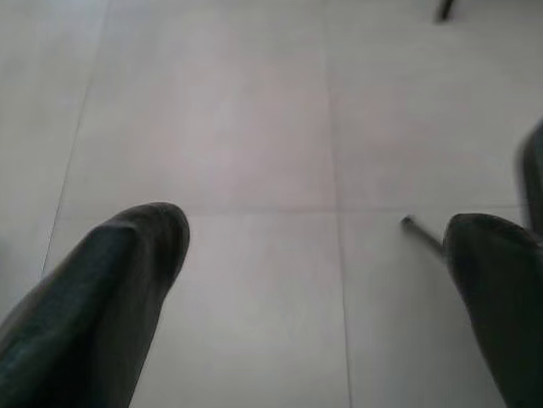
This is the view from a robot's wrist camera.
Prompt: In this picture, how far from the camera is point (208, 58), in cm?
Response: 91.4 cm

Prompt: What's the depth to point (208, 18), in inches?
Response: 37.6 in

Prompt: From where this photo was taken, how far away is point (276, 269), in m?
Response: 0.743 m

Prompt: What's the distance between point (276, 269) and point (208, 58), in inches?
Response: 19.8 in

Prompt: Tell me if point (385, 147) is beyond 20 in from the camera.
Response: Yes

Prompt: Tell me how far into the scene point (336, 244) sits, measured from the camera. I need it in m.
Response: 0.751 m

